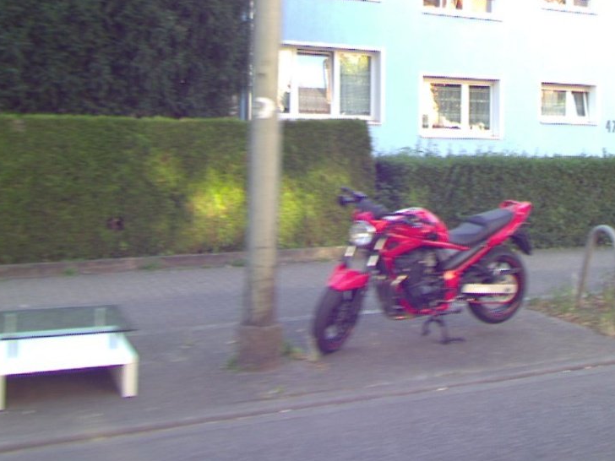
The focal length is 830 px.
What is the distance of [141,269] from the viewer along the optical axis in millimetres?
9521

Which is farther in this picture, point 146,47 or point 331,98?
point 331,98

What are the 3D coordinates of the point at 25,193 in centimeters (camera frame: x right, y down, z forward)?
(-308, -41, 944)

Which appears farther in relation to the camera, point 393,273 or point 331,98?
point 331,98

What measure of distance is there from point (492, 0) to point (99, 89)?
38.8ft

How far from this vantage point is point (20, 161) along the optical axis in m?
9.40

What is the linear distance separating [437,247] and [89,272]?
436cm

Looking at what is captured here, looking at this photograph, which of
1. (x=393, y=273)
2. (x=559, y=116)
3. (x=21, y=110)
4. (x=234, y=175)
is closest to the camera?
(x=393, y=273)

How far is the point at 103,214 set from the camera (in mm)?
9879

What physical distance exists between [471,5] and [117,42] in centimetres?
1124

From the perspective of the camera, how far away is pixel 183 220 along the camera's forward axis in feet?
33.3

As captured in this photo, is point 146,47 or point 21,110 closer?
point 21,110

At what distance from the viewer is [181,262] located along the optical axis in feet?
32.1

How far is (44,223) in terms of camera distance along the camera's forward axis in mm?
9556

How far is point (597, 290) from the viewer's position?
25.5 feet

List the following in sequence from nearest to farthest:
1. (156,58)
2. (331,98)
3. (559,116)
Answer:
(156,58) < (331,98) < (559,116)

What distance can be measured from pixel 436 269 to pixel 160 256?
167 inches

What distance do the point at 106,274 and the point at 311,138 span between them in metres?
3.14

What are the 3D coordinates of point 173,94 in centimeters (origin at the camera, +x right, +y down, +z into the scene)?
(-188, -186, 1179)

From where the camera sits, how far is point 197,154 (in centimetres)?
1010

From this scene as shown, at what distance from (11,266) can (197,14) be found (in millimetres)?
4157

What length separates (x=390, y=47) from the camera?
1853 centimetres

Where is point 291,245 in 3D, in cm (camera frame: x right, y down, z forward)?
(-18, 16, 1048)
